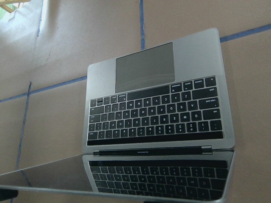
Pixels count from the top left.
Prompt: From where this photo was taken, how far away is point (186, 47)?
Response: 376 millimetres

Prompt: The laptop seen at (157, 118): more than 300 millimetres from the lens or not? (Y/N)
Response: Y

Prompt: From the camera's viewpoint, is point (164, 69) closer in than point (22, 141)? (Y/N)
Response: Y

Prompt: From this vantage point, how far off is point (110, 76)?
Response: 452 millimetres

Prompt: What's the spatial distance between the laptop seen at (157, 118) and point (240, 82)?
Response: 153 millimetres

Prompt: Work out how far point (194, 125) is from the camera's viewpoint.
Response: 327 millimetres

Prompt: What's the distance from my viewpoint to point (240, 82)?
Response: 317 millimetres

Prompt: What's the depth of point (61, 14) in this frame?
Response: 638 millimetres

